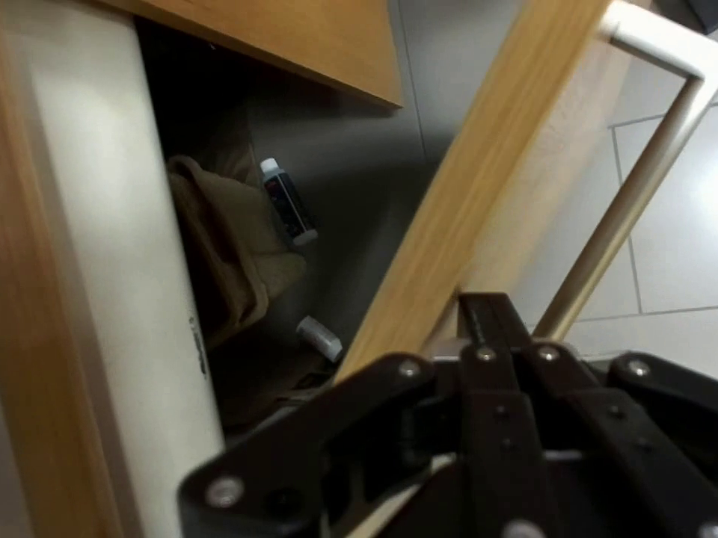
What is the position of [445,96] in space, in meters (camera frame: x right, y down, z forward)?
(0.145, -0.289, 0.913)

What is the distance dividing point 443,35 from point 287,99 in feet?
1.05

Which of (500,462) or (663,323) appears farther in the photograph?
(663,323)

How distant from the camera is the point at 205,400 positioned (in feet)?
1.50

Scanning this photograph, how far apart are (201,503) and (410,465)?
0.05 m

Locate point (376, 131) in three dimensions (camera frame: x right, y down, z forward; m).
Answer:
(0.032, -0.245, 0.980)

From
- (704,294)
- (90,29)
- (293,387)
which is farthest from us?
(293,387)

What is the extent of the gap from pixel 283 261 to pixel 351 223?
0.14 metres

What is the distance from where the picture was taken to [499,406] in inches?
3.89

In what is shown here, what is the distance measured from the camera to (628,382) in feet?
0.37

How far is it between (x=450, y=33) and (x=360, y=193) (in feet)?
1.01

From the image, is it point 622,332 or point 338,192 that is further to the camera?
point 338,192

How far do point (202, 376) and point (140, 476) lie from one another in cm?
9.5

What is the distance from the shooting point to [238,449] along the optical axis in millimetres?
97

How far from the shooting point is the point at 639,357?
12.0cm

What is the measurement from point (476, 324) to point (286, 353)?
39.00 inches

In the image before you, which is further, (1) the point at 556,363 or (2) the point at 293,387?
(2) the point at 293,387

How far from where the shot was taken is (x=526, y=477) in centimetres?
7.9

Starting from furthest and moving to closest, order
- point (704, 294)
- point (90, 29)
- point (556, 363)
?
1. point (704, 294)
2. point (90, 29)
3. point (556, 363)

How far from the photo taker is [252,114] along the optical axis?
108.1 centimetres

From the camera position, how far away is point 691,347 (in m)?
0.80

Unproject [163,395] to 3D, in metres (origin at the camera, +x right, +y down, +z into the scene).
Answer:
(-0.144, 0.094, 0.411)

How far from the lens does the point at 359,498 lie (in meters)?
0.11
